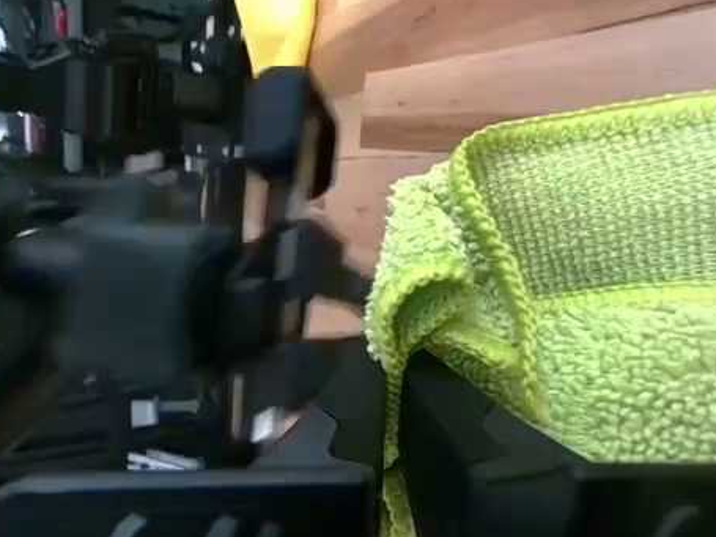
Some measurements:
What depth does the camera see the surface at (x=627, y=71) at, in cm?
17.0 cm.

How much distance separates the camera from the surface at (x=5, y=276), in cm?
15.1 cm.

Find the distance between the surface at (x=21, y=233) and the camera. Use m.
0.159 m.

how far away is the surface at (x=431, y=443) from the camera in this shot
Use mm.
73 mm.

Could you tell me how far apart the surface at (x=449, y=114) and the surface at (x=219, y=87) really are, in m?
0.319 m.

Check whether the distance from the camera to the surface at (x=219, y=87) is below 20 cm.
No.

